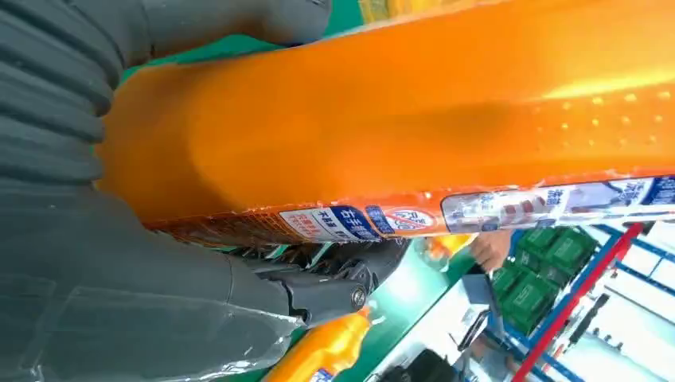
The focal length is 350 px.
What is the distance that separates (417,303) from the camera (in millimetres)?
738

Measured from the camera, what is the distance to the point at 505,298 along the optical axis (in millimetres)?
2498

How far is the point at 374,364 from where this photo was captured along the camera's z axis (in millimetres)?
741

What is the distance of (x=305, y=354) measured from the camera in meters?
0.47

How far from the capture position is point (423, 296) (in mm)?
740

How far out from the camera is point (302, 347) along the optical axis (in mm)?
476

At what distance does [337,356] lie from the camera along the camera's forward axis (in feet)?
1.54

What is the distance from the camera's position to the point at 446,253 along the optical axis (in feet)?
1.82

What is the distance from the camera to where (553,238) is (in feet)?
8.76
